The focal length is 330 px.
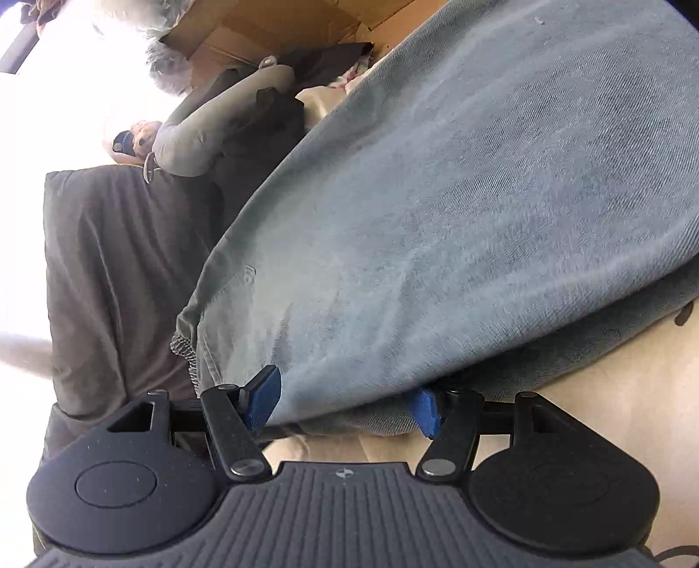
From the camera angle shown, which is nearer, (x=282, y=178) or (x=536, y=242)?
(x=536, y=242)

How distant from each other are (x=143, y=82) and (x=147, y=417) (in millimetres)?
721

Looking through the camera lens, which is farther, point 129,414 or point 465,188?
point 465,188

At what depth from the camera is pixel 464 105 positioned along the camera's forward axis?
175 millimetres

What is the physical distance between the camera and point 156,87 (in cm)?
48.2

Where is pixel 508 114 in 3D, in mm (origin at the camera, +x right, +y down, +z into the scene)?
(87, -103, 145)

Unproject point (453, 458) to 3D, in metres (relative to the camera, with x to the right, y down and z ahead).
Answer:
(0.022, 0.034, 0.063)

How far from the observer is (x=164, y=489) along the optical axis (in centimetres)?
4.6

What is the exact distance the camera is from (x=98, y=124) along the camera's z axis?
0.470 metres

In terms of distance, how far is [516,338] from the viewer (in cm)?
10.5

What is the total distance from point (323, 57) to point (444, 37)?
31.1 cm

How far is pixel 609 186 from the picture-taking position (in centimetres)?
9.4

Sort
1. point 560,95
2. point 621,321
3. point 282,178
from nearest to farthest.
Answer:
point 621,321 < point 560,95 < point 282,178

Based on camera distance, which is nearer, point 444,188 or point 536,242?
point 536,242

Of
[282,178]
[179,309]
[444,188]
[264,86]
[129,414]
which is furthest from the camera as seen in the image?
[179,309]

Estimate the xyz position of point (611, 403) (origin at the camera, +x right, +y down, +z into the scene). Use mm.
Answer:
(103, 41, 95)

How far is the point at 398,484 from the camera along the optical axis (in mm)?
55

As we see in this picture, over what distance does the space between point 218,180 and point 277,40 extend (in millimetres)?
306

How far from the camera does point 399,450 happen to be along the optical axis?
163 mm

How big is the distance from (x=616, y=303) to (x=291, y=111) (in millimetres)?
372

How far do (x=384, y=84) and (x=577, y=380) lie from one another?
0.828 feet

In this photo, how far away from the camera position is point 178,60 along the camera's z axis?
1.448ft

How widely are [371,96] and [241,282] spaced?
0.288 meters
